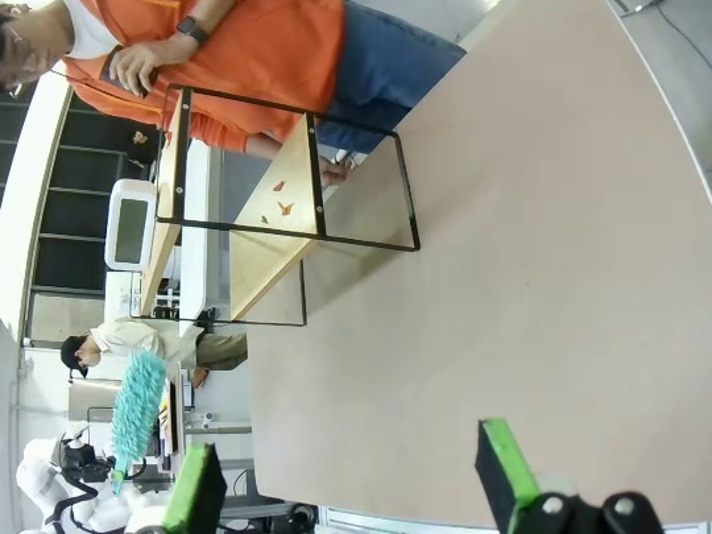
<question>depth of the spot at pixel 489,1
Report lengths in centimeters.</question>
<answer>178.2 cm</answer>
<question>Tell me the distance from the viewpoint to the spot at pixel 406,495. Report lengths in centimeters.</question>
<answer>62.7 cm</answer>
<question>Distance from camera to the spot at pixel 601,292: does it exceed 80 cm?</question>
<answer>Nope</answer>
